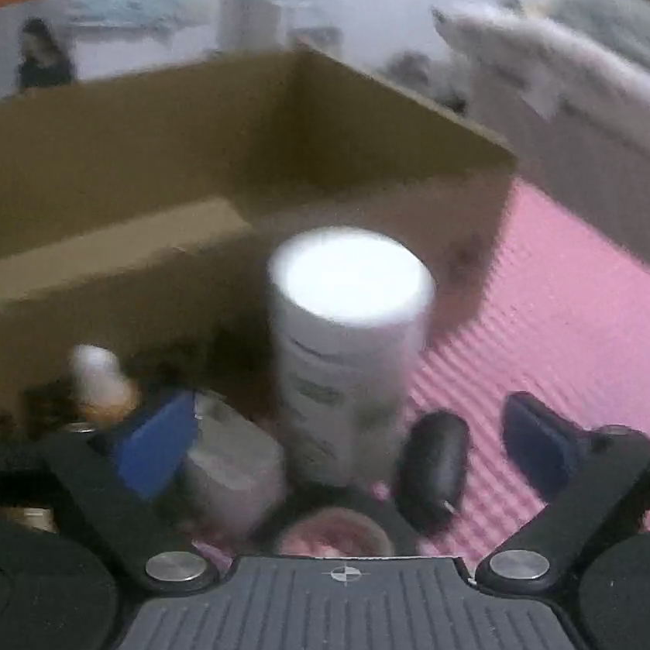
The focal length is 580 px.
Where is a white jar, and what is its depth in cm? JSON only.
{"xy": [347, 349], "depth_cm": 17.4}
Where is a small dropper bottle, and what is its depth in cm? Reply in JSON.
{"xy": [98, 383], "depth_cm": 16.7}
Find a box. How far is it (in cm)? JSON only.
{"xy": [160, 184], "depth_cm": 39.3}
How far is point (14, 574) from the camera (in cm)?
5.3
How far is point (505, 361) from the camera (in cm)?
30.5
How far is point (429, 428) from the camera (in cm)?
25.0
